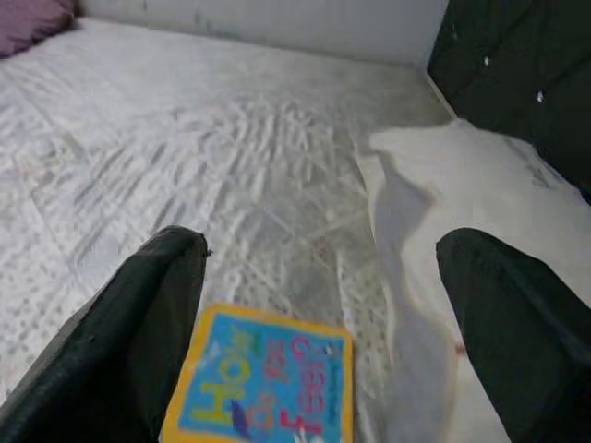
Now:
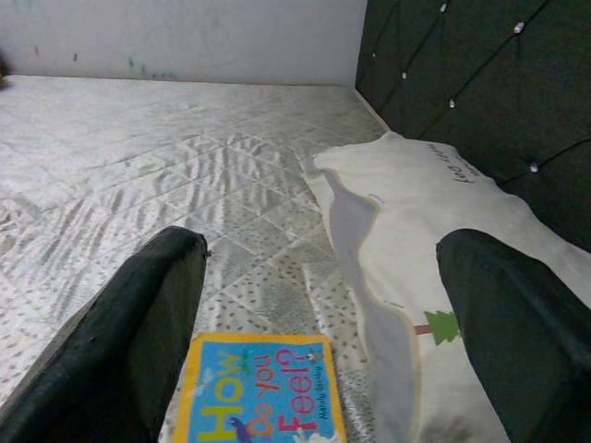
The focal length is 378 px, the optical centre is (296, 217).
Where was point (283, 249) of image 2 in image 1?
[320, 230]
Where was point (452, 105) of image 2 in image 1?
[539, 99]
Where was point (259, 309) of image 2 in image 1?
[283, 289]
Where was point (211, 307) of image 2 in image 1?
[233, 278]
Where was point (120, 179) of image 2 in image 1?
[165, 132]
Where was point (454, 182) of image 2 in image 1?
[530, 184]
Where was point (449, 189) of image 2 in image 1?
[523, 192]
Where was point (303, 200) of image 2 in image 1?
[350, 181]
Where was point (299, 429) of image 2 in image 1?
[302, 430]
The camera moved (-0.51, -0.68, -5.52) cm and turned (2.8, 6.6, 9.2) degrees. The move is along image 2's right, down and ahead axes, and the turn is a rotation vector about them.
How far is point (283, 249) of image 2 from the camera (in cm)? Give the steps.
Same point in image 1: (320, 230)
Lens distortion: small
With the camera's turn undone = (320, 230) rotated by (-2.8, -6.6, -9.2) degrees = (280, 248)
Parallax in x = 280 - 283 = -3 px, too small to triangulate
Estimated depth ≈ 68.7 cm
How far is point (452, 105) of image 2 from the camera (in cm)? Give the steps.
Same point in image 1: (539, 99)
Lens distortion: small
With the camera's turn undone = (539, 99) rotated by (-2.8, -6.6, -9.2) degrees = (460, 94)
Parallax in y = 94 - 105 = -11 px
Pixels from centre = 94 - 217 = -123 px
Depth = (focal length × move down - pixels from centre × move ahead) / parallax = (378 × (-0.68) - (-123) × (-5.52)) / (-11) = (-257.04 - 678.96) / (-11) = -936 / (-11) = 85.1 cm
